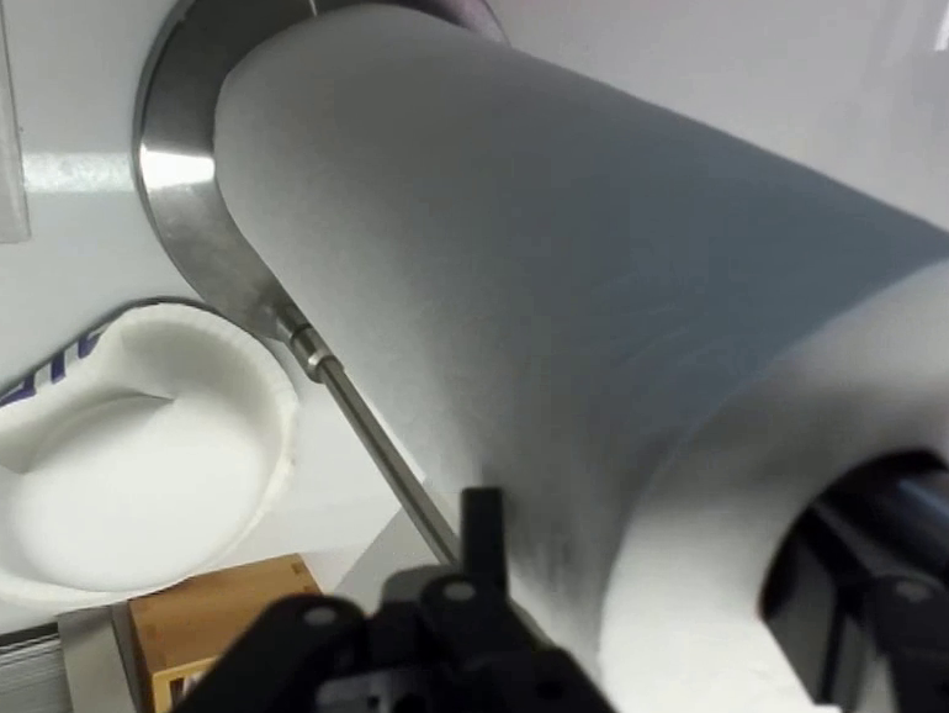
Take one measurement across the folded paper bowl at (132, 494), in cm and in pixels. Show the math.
Actual size ~ 11.2 cm
Edge pixels: (46, 366), (195, 574)
Size in pixels = sqrt((195 - 46)**2 + (574 - 366)**2) = 256 px
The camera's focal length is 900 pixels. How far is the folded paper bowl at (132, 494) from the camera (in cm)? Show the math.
Depth = focal length * actual size / size in pixels = 900 * 11.2 / 256 = 39.4 cm
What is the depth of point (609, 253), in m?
0.15
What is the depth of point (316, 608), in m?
0.12
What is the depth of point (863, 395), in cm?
13.5
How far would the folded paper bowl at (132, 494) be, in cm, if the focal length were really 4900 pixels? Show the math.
Depth = focal length * actual size / size in pixels = 4900 * 11.2 / 256 = 214.4 cm
